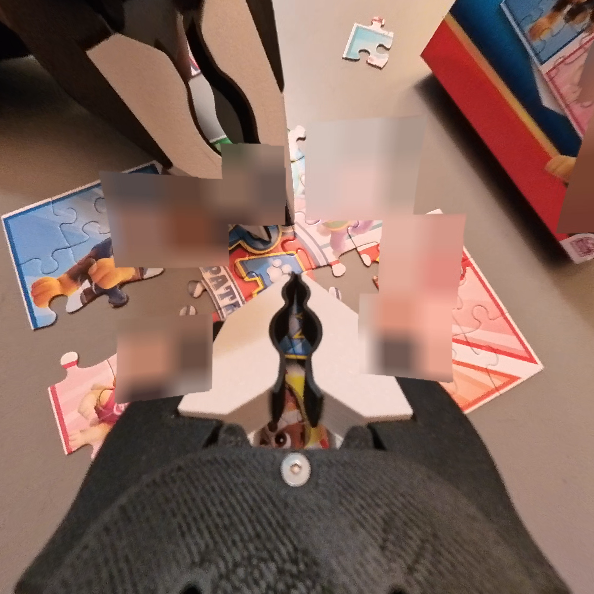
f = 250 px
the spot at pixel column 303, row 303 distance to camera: 0.127m
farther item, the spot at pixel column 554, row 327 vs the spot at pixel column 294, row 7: the spot at pixel column 294, row 7
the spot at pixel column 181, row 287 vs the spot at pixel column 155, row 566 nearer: the spot at pixel column 155, row 566
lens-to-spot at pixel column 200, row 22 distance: 0.098m
